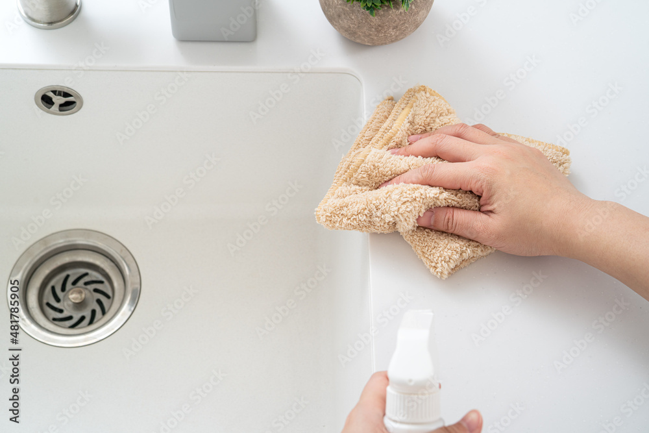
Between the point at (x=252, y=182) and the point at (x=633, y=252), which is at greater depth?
the point at (x=252, y=182)
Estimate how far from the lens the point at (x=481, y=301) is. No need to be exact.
roughly 42 cm
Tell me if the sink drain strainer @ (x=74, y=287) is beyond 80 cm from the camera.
no
